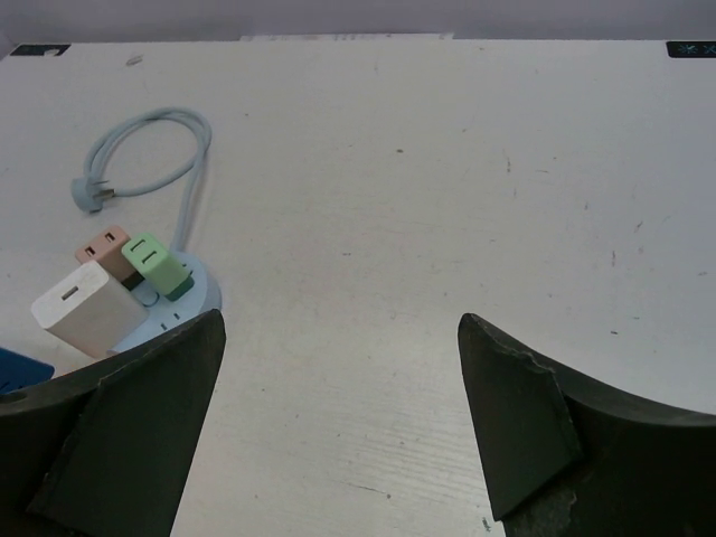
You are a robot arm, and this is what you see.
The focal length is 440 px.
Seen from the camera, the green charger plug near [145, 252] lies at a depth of 0.334 m.
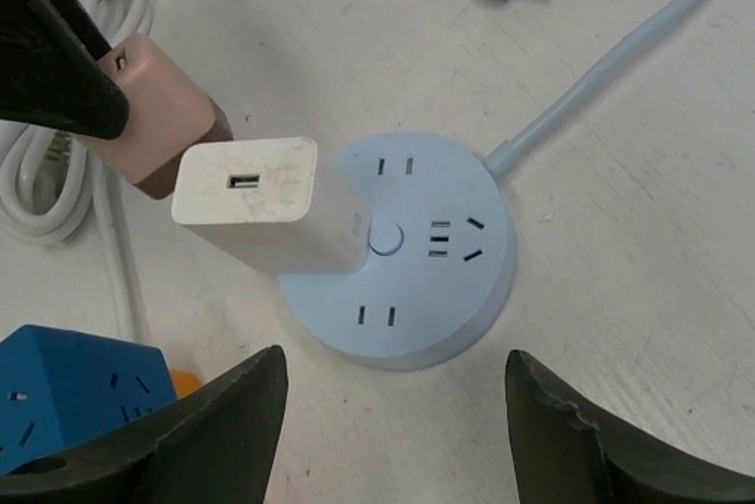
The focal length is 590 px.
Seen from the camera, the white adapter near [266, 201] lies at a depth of 0.196 m.
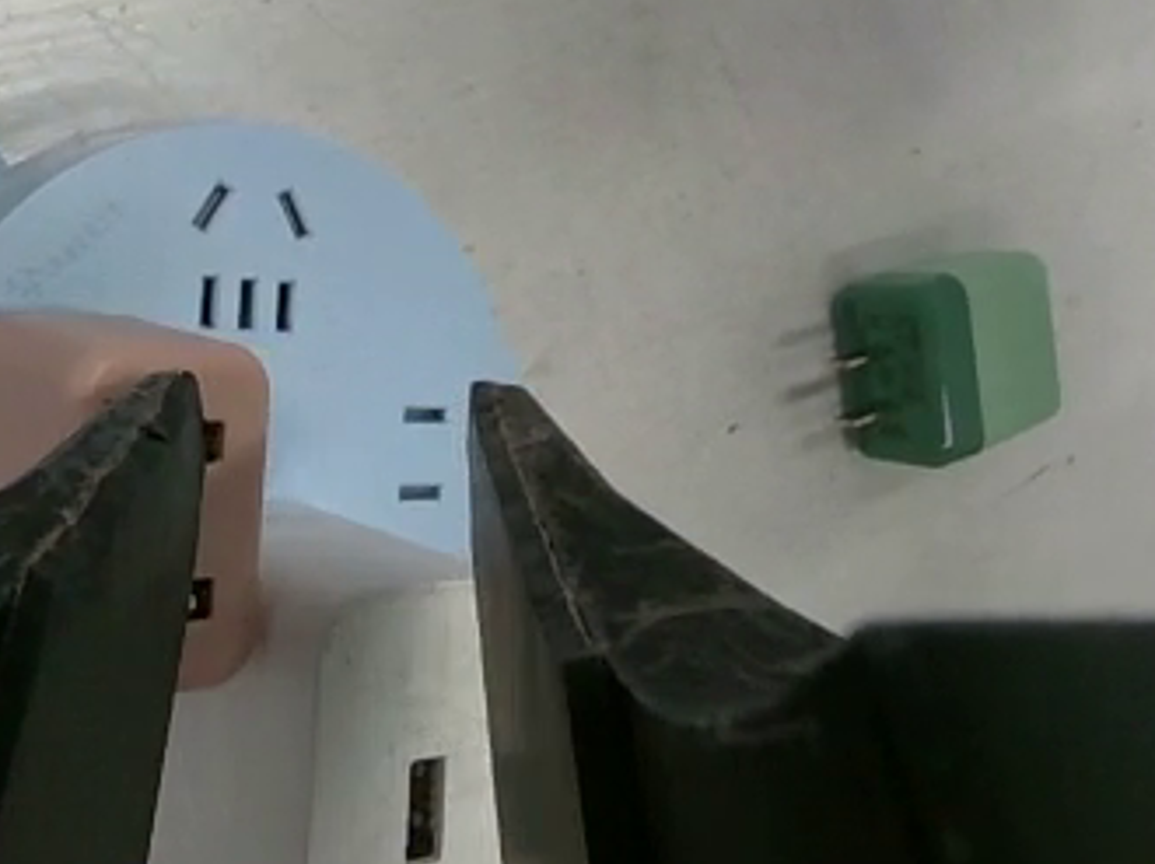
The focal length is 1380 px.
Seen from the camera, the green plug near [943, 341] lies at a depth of 0.293 m.
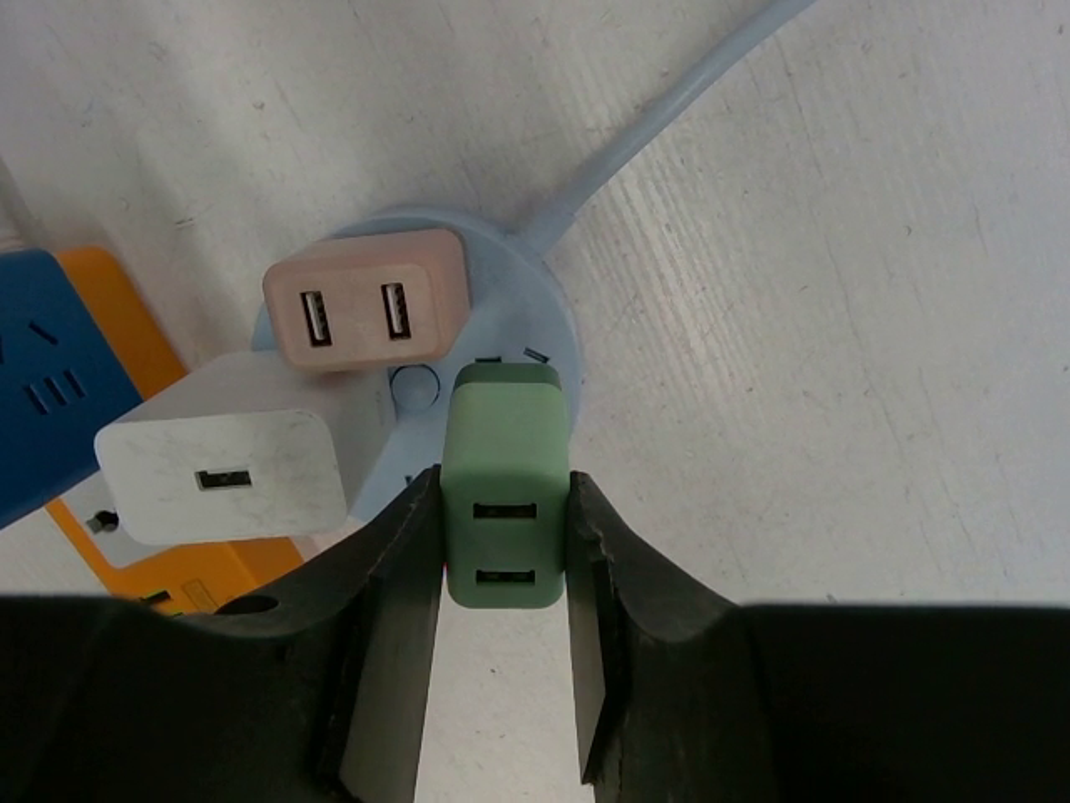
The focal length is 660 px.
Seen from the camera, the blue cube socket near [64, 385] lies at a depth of 0.167 m.
